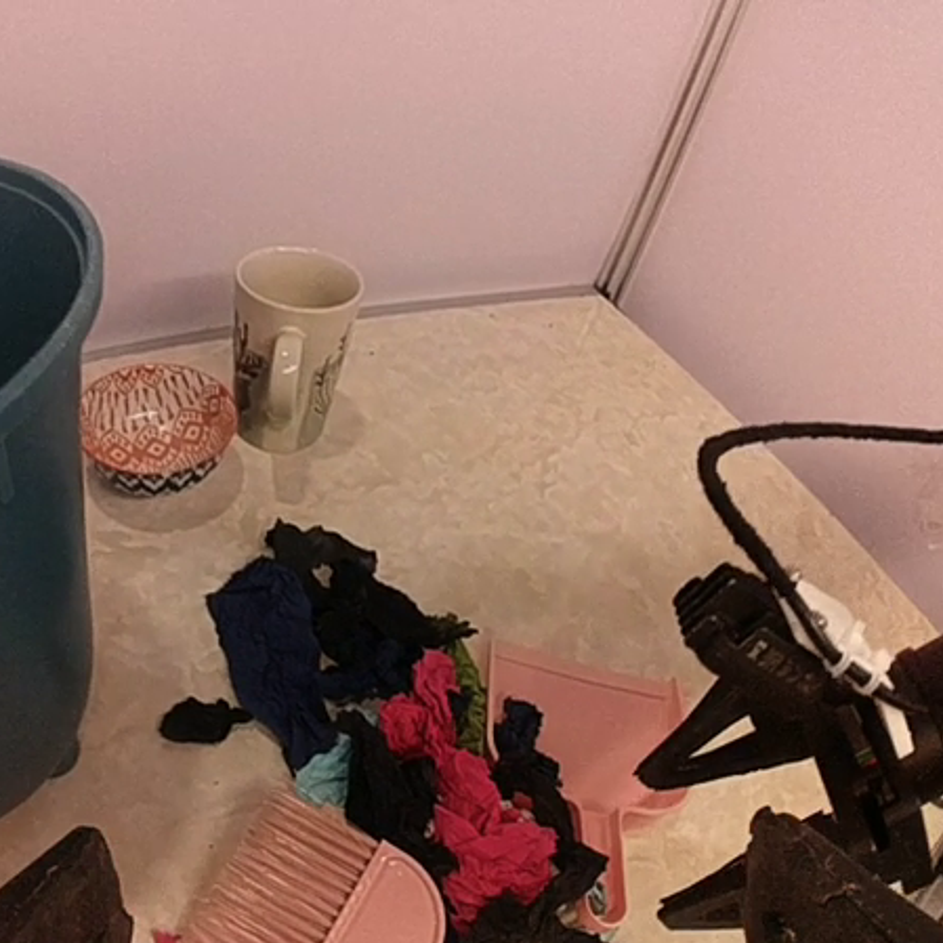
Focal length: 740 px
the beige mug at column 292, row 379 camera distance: 47.4 centimetres
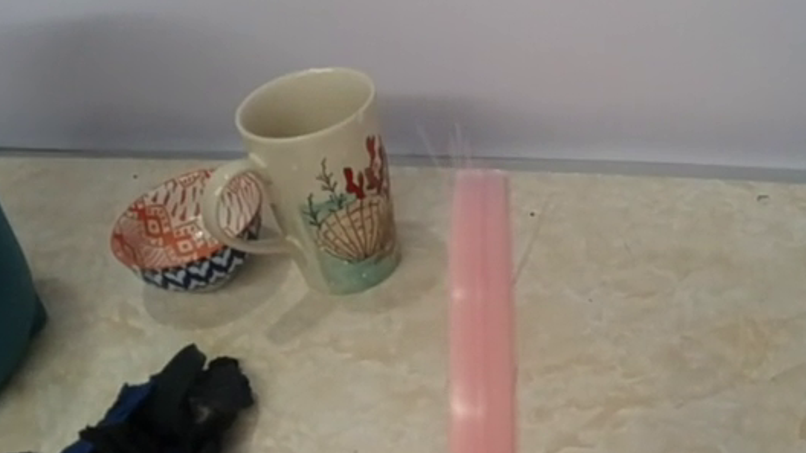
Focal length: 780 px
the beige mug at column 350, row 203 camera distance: 50.0 centimetres
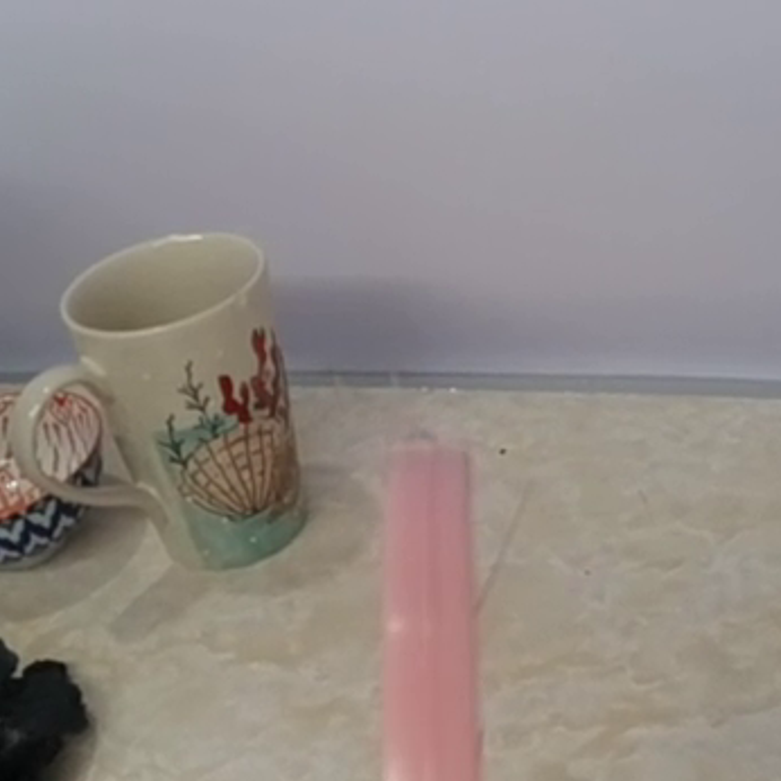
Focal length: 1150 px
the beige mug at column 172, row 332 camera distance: 45.8 centimetres
